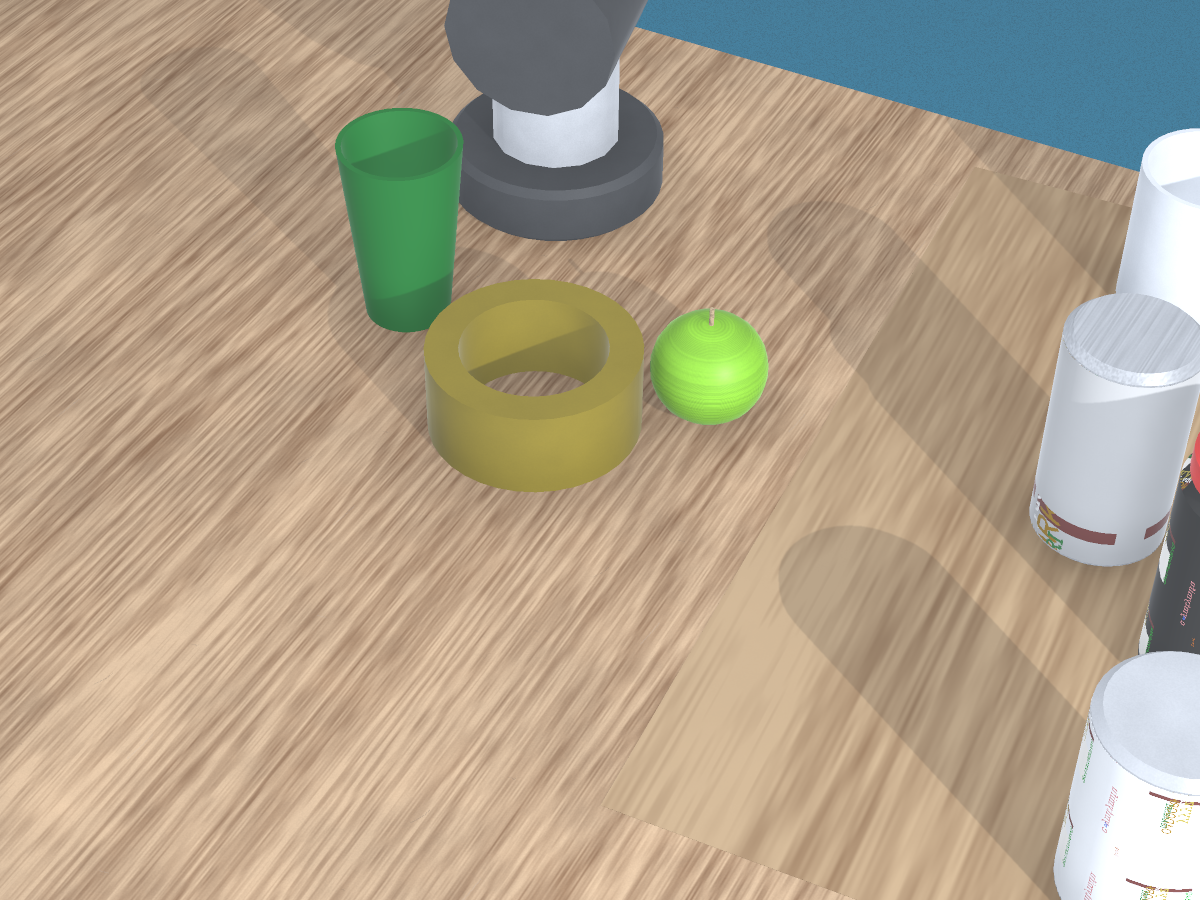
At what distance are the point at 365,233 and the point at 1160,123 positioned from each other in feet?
5.051

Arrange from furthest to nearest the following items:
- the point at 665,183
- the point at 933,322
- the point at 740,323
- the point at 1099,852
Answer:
the point at 665,183
the point at 933,322
the point at 740,323
the point at 1099,852

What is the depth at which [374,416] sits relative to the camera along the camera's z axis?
118.1cm

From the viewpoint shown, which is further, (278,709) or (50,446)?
(50,446)

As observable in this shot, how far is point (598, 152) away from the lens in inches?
50.83

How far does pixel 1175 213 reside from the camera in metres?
1.187

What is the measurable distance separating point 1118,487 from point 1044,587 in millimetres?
63

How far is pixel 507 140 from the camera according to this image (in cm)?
128.9

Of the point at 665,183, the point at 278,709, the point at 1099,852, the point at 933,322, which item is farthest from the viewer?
the point at 665,183

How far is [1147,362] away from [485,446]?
0.320 m

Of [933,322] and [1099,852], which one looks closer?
[1099,852]

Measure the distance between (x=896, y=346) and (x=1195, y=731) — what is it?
387 millimetres

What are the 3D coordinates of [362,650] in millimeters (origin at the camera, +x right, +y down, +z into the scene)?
(-110, 93, 1060)

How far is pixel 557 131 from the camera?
4.166 feet

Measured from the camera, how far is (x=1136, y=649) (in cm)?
106.5

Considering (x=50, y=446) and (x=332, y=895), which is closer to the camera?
(x=332, y=895)

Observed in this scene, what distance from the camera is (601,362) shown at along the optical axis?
117.7cm

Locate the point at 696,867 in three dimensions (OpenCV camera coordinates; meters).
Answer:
(0.041, 0.177, 0.970)

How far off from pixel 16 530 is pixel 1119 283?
0.600m

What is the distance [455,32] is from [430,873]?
1.568 feet

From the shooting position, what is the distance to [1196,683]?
902mm

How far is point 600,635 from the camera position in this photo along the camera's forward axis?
1.068m

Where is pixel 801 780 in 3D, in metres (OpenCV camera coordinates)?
(0.088, 0.145, 1.005)
